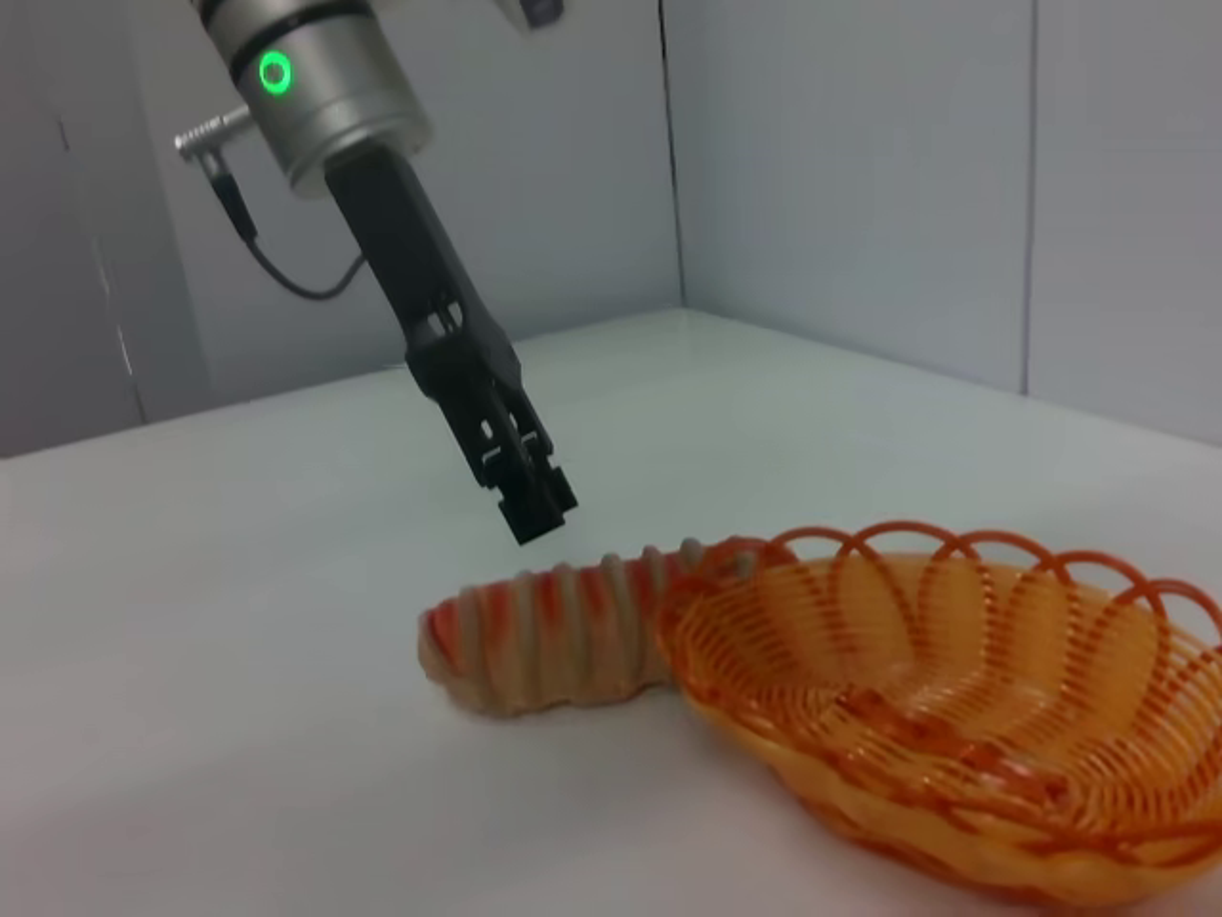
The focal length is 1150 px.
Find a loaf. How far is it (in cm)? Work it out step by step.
Pixel: (556, 619)
Opposite edges: (422, 665), (655, 621)
Span in pixels = sqrt((655 - 422)^2 + (665 - 621)^2) = 237 px
True span: about 8.5 cm
Distance from the camera = focal length * true span / span in pixels = 1150 * 8.5 / 237 = 41.2 cm
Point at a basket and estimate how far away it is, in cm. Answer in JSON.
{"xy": [917, 669], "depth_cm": 39.5}
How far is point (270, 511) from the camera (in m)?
0.651
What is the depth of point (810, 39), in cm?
80.0
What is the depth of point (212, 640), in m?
0.504
